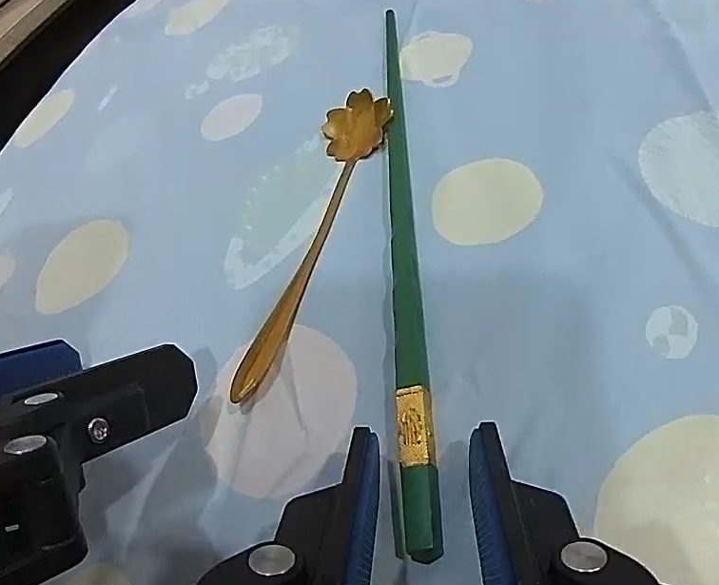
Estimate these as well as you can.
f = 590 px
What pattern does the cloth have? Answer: It has pale, rounded spots scattered over a light blue background.
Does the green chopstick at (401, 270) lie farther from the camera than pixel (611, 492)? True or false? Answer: True
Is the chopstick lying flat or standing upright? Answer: The chopstick is lying flat on the cloth.
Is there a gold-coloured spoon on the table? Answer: Yes, there is.
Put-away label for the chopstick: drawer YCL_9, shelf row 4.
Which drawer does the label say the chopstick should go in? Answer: Drawer YCL_9
